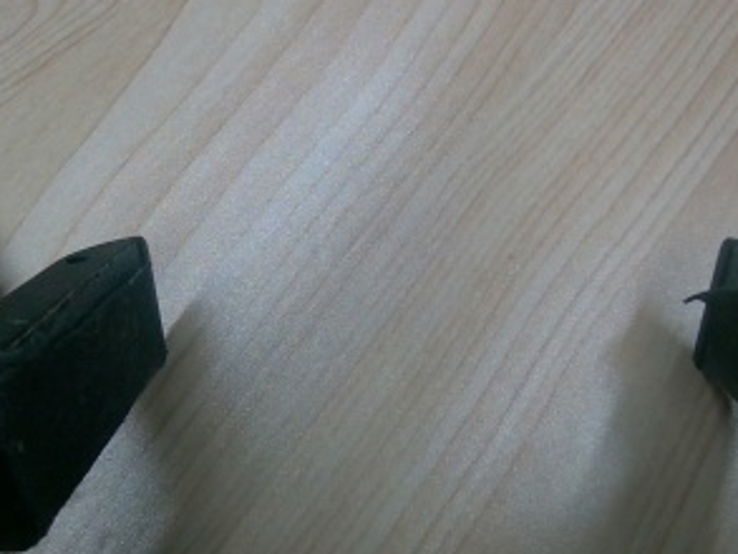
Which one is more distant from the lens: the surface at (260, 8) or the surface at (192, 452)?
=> the surface at (260, 8)
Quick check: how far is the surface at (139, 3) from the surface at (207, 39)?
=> 0.020 meters
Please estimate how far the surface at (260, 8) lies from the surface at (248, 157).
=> 0.041 meters
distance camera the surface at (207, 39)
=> 0.123 meters
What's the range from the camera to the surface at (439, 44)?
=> 0.120 meters
